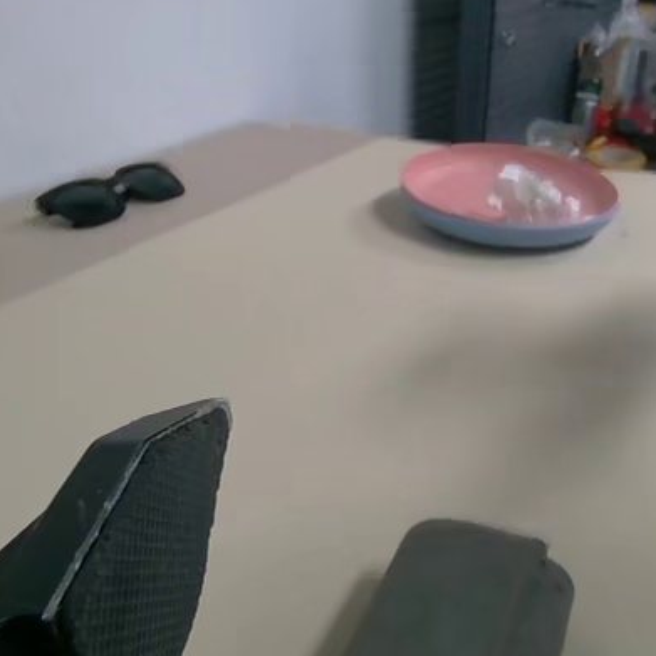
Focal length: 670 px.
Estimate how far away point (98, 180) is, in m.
0.594
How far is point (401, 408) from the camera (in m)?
0.343
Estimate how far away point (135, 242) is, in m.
0.536
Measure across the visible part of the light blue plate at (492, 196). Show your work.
True size ≈ 19.1 cm
Opposite edges: (401, 196), (618, 196)
Size in pixels = 618 - 401 = 217 px
